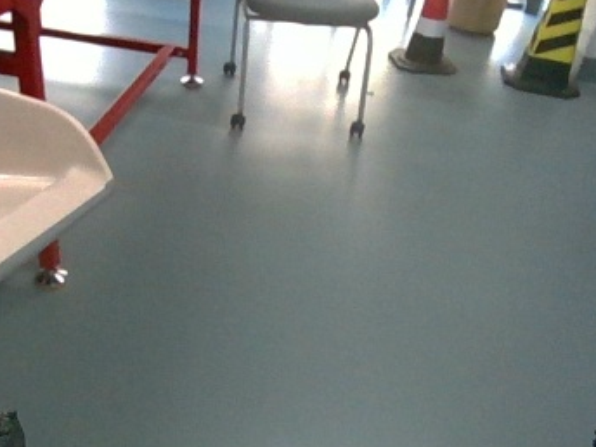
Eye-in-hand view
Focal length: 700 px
Question: In this picture, how far from the camera is the spot at pixel <54, 203>? A rough figure will do. Don't use digits.
Answer: twenty-six centimetres

Question: Estimate, in the real 3D scene, the distance from the spot at pixel <0, 274> to the spot at pixel <61, 149>. A rough figure will do. Don't use digits.
Answer: seven centimetres

Question: I want to know how far the spot at pixel <61, 149> is from the camera. A rough figure will do. Don't use digits.
Answer: twenty-nine centimetres

Question: depth of the spot at pixel <32, 149>
A rough figure will do. Don't use digits.
Answer: twenty-nine centimetres

Question: Report the point-to-point distance between the spot at pixel <52, 179> and the spot at pixel <54, 203>. A rough figure will do. Don't use digits.
Answer: three centimetres

Question: How far away does the spot at pixel <0, 274> sit from the point where this was shot? A rough figure will do. Don't use digits.
Answer: twenty-four centimetres

Question: Find the depth of the spot at pixel <52, 179>. A rough figure will do. Don't use digits.
Answer: twenty-nine centimetres

